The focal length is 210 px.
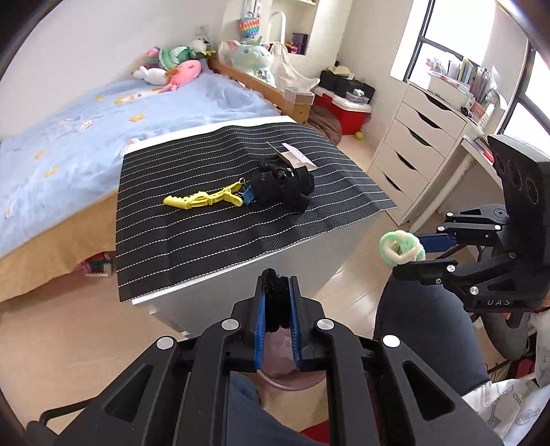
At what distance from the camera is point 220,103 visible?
0.645 metres

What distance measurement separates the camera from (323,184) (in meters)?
0.328

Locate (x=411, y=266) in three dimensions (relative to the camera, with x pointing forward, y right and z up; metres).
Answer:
(0.137, 0.102, -0.026)

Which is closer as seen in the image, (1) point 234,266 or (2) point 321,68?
(1) point 234,266

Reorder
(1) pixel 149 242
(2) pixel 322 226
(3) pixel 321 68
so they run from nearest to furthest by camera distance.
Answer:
(1) pixel 149 242
(2) pixel 322 226
(3) pixel 321 68

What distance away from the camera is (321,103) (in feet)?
4.748

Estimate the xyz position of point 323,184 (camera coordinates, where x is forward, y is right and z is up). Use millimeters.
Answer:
(328, 74, 79)

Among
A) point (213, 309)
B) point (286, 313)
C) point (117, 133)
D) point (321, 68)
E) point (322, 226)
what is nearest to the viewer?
point (286, 313)

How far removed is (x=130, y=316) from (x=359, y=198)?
75.8 cm

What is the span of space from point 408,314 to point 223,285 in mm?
265

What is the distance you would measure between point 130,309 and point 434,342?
2.697ft

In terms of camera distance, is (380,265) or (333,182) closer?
(333,182)

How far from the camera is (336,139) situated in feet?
4.472

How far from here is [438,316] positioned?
216 mm

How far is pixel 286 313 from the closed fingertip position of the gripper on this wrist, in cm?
2.2

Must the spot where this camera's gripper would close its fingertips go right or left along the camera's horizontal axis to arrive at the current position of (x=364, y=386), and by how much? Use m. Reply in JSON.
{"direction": "right", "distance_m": 0.026}

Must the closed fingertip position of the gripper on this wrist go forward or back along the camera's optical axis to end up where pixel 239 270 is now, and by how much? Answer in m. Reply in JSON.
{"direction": "forward", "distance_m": 0.099}

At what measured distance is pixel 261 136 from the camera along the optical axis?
0.395 m

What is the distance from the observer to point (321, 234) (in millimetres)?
265

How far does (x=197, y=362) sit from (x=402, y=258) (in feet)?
0.496

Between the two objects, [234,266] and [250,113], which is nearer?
[234,266]

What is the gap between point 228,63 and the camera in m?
0.947

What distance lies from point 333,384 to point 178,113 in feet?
2.564

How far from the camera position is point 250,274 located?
10.11 inches

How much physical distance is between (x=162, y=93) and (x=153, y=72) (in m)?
0.271

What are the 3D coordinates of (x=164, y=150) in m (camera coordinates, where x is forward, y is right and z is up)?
(0.330, -0.208, 0.153)

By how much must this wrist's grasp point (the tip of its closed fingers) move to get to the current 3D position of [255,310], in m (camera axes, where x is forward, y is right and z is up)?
(-0.041, -0.009, 0.000)
